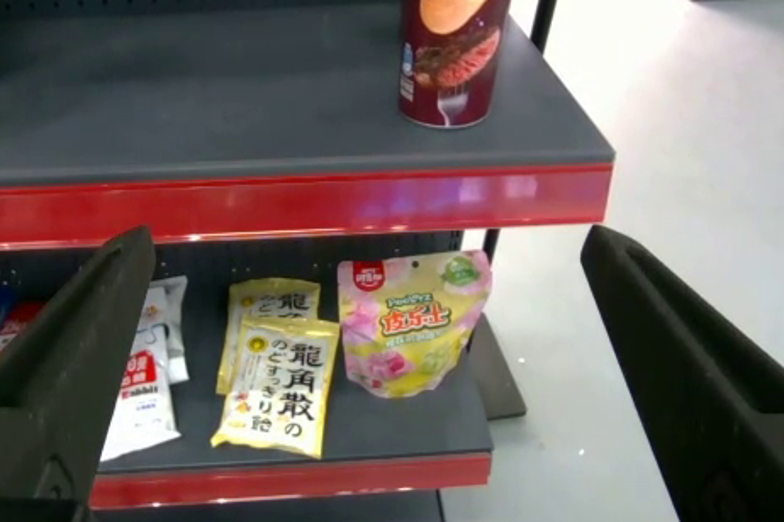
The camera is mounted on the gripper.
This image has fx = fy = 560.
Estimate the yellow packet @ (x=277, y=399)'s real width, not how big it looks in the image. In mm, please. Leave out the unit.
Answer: 123
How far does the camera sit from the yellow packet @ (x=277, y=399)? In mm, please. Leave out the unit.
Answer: 711
